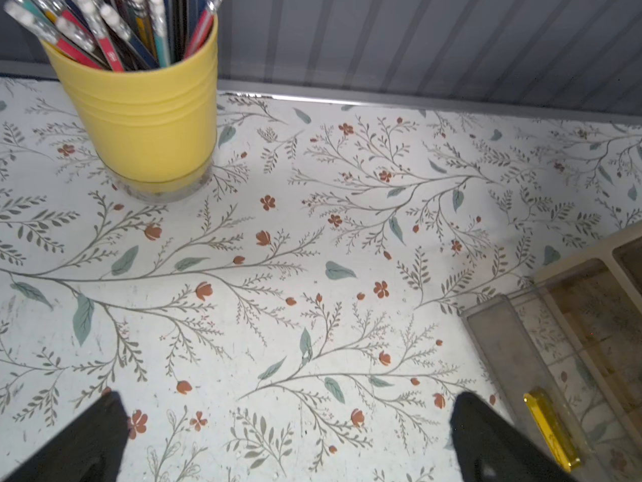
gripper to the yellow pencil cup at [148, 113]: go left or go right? left
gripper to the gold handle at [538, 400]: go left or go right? right
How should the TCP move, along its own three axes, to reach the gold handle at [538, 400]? right: 19.0 cm, then down: 14.5 cm, then forward: 10.8 cm
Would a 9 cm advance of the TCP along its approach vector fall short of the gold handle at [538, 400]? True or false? true
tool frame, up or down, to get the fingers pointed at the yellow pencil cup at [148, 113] up
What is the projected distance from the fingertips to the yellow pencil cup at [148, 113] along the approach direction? ~17.0 cm
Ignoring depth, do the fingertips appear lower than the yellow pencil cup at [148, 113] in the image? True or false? true
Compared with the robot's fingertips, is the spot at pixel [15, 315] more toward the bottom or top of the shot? top
